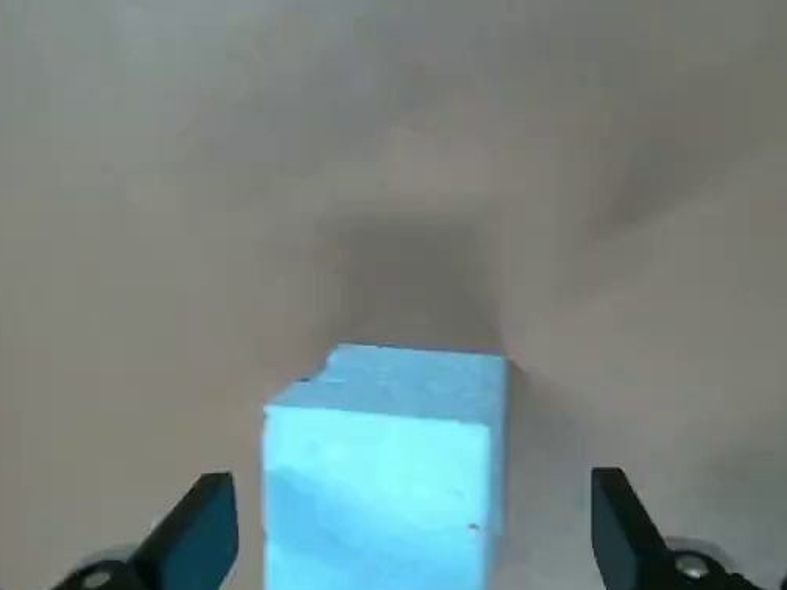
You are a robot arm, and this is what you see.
> Please report the left/right offset of the blue block located at (382,447) from the gripper. Use inches. Answer in JSON. Count right as positive.
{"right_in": -0.3}
> please estimate depth for the blue block located at (382,447)
Use inches. Answer in JSON.
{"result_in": 5.9}
> Up or down from the gripper's aim in the wrist cam: how far to the blue block located at (382,447)? Use inches. Answer in JSON. Use signs: + is down.
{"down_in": -0.4}
